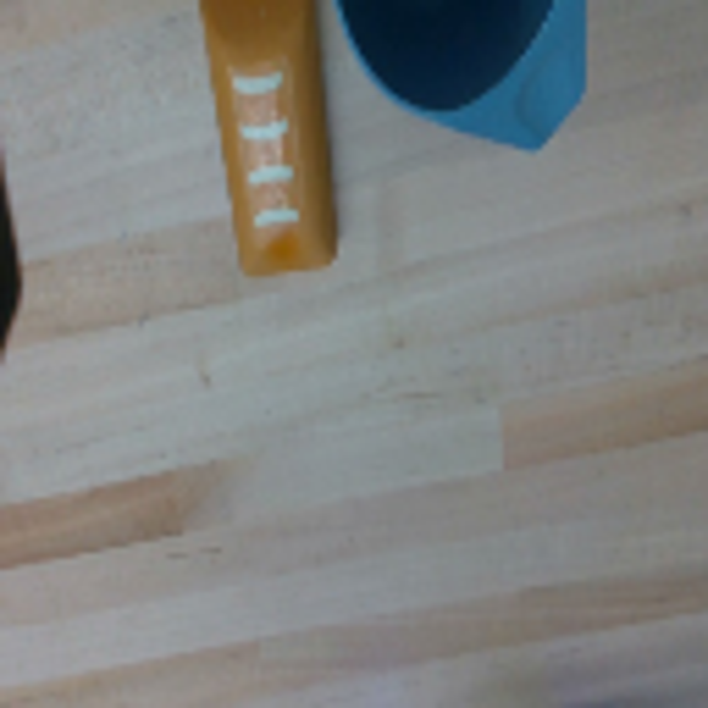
- the blue cup at (x=472, y=63) depth (from camera) (centimeters): 23.9
- the orange bar at (x=273, y=152) depth (from camera) (centimeters): 30.6
- point (x=633, y=666) depth (from camera) (centimeters): 44.9
- point (x=135, y=318) depth (from camera) (centimeters): 36.2
